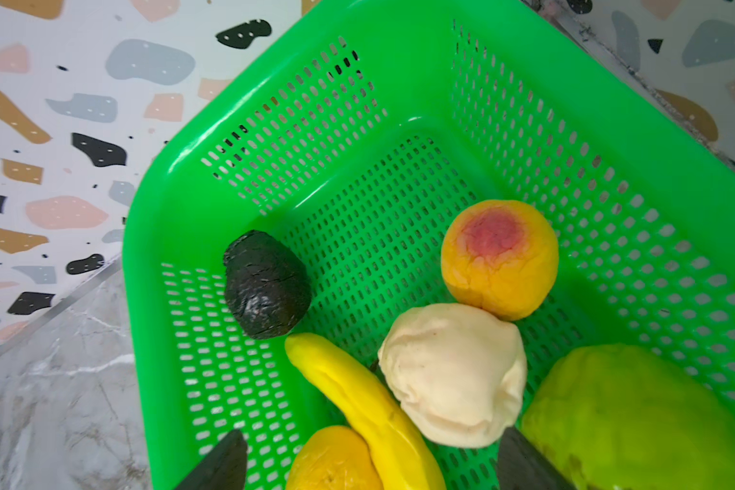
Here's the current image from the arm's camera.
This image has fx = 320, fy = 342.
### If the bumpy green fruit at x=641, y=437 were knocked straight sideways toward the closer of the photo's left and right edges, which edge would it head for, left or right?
right

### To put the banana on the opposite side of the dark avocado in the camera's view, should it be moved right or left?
left

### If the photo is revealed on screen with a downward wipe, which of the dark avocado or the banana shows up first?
the dark avocado

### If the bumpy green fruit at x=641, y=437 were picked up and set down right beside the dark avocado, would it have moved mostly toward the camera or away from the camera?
away from the camera

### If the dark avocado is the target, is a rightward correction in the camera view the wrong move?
yes

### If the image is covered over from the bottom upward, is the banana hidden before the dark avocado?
yes

